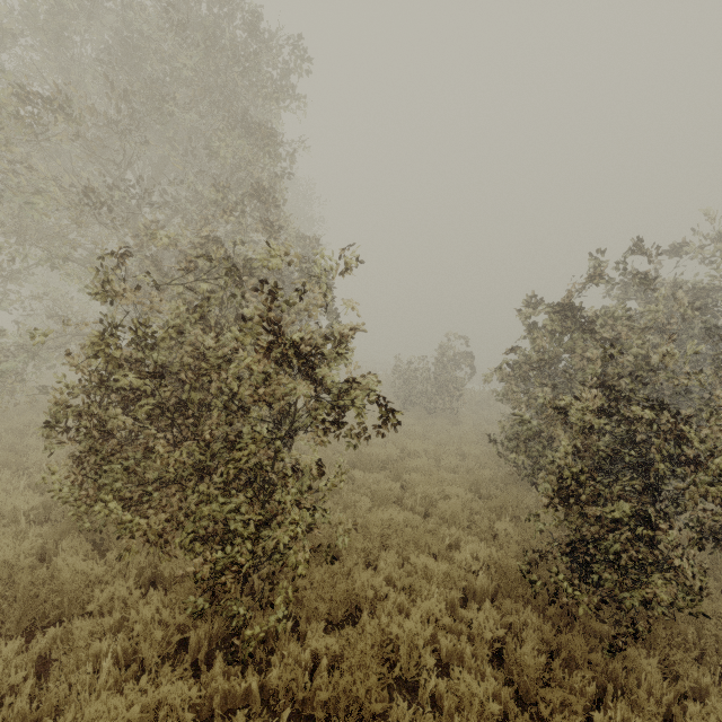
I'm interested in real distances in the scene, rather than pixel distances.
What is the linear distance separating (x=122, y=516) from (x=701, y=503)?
8705mm

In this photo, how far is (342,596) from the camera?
14.9 ft

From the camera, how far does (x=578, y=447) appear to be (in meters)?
4.67

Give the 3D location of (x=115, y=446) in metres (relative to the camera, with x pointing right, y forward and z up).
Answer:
(-2.75, 4.05, -0.96)

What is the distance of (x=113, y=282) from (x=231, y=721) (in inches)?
176

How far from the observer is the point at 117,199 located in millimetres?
7562

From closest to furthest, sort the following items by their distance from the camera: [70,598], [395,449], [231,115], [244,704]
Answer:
[244,704] → [70,598] → [231,115] → [395,449]

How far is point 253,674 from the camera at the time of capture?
3834 millimetres

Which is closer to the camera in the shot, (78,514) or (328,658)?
(328,658)

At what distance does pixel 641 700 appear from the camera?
383 cm

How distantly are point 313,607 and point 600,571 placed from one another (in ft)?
11.6

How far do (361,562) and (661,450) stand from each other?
13.6 ft

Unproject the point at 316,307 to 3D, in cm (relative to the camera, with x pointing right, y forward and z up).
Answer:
(-45, 367, 54)

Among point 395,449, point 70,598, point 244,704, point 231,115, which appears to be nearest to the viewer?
point 244,704

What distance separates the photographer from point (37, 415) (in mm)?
10383

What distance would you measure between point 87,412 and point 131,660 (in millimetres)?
2687

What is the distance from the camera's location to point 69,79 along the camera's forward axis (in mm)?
9305

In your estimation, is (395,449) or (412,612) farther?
(395,449)

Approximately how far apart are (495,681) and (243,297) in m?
5.15

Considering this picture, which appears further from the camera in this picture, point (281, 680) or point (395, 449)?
point (395, 449)

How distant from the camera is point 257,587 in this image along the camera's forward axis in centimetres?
496

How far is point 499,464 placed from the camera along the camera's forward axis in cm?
1152

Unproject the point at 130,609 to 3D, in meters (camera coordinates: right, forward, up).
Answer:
(-2.66, 4.16, -2.87)
